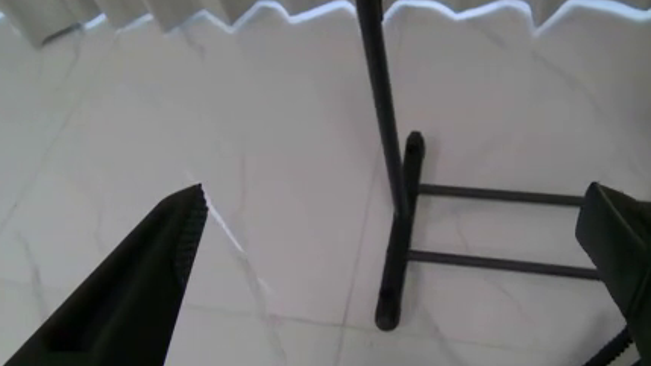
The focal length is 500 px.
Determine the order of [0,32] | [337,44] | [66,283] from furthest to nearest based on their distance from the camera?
[0,32], [337,44], [66,283]

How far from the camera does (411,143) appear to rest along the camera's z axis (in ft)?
3.203

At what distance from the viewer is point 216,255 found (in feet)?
3.136

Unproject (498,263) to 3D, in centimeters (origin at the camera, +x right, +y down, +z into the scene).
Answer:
(29.9, 14.0, 83.3)

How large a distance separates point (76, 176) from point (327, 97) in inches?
23.34

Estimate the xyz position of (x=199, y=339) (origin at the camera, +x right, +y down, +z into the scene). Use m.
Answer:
(-0.221, 0.276, 0.866)

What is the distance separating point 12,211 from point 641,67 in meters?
1.388

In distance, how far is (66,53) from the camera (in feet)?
4.606

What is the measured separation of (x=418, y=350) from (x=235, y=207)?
0.460 m

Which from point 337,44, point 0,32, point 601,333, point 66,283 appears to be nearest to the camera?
point 601,333

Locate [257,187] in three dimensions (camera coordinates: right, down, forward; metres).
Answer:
(-0.140, 0.011, 1.029)

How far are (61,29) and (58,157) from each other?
1.554 feet

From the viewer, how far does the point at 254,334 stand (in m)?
0.852

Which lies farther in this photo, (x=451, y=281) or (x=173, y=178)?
(x=173, y=178)

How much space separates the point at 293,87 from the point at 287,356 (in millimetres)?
620

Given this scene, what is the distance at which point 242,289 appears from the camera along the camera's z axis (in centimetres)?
90.5

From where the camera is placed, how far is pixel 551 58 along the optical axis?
1.062 m

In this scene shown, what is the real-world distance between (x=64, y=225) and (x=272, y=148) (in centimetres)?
47.0

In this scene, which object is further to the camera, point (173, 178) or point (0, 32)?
point (0, 32)

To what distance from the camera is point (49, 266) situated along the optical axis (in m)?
1.019

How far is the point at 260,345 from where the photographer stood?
2.753 ft

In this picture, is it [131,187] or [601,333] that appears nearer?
[601,333]

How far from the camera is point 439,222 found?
899mm
